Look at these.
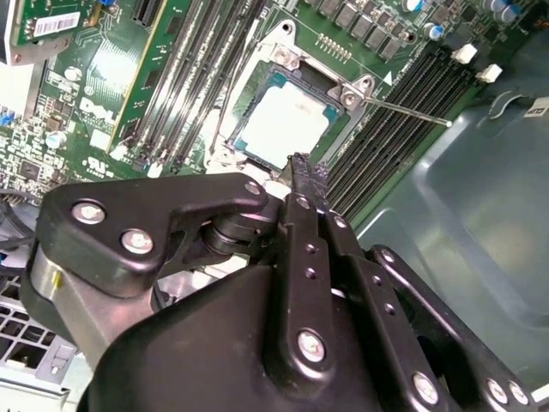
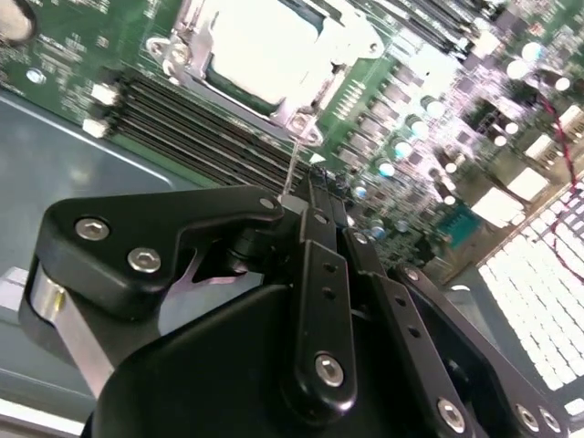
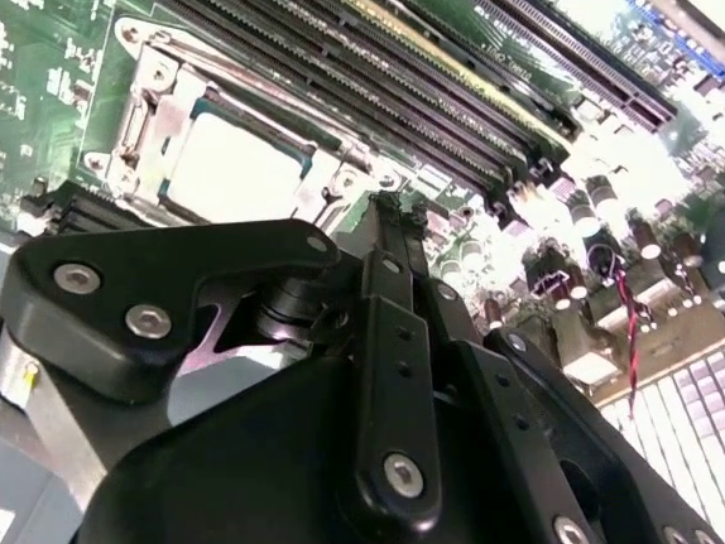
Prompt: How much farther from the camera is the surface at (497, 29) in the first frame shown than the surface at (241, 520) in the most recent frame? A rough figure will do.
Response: 13 cm.

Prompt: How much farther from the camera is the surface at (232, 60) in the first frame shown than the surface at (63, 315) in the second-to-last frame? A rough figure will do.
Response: 12 cm.

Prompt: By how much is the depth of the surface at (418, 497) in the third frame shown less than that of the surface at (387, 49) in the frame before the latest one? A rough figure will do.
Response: 12 cm.

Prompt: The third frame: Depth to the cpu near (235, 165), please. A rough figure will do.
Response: 17 cm.

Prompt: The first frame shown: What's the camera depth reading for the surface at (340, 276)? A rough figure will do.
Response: 10 cm.

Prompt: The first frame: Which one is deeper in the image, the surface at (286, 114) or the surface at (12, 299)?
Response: The surface at (12, 299).

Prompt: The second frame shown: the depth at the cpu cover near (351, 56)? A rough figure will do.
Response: 18 cm.

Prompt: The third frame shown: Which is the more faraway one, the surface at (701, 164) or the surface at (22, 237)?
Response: The surface at (22, 237).

